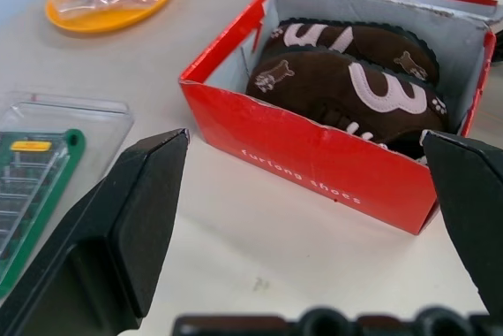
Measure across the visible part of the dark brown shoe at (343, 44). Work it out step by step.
Physical size ~ 13.8 cm
Opposite edges: (272, 34), (435, 59)
Apparent size = sqrt((435 - 272)**2 + (59 - 34)**2) = 165 px
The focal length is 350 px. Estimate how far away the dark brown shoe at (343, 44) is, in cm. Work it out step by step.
Distance = focal length * physical size / apparent size = 350 * 13.8 / 165 = 29.3 cm
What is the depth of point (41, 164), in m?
0.291
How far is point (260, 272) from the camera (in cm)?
24.3
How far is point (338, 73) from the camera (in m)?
0.245
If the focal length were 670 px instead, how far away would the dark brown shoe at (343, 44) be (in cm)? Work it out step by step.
Distance = focal length * physical size / apparent size = 670 * 13.8 / 165 = 56.0 cm
